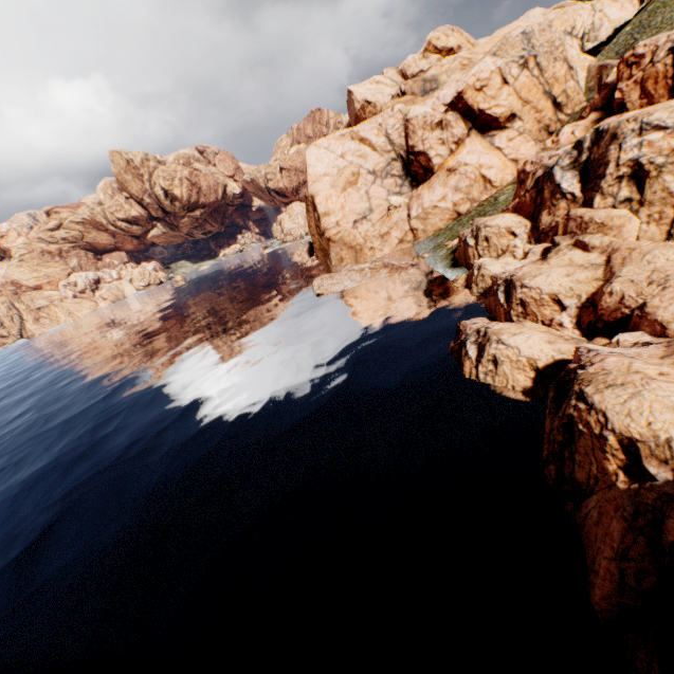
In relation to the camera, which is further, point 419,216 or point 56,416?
point 419,216

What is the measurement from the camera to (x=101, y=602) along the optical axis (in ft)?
44.4

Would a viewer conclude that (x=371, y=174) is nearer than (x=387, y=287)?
No

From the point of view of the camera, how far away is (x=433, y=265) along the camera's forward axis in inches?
1540

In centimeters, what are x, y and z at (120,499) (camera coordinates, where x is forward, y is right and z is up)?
(1907, -1223, -918)

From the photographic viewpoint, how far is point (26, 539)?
18.6m

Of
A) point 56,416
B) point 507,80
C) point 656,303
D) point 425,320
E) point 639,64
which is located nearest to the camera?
point 656,303

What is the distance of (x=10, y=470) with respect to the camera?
27062 mm

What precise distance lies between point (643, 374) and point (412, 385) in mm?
11107

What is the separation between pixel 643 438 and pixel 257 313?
136 ft

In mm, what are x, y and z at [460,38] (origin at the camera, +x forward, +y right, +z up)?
(70528, 25760, 62123)

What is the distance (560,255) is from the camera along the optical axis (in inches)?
864

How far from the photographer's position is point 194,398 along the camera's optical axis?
27900 mm

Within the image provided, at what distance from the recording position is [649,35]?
167 feet

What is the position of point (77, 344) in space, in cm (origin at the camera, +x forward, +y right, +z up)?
(7004, -5368, -148)

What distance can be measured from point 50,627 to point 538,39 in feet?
257

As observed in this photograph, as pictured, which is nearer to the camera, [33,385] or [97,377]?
[97,377]

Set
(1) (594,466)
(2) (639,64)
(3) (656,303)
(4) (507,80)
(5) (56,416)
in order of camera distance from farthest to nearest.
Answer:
(4) (507,80) > (2) (639,64) > (5) (56,416) > (3) (656,303) > (1) (594,466)

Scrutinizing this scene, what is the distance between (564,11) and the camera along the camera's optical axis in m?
59.2

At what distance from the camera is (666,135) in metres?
19.7

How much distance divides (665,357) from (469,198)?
139 ft

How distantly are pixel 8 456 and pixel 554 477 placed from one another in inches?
1606

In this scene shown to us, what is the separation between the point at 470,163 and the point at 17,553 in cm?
6055
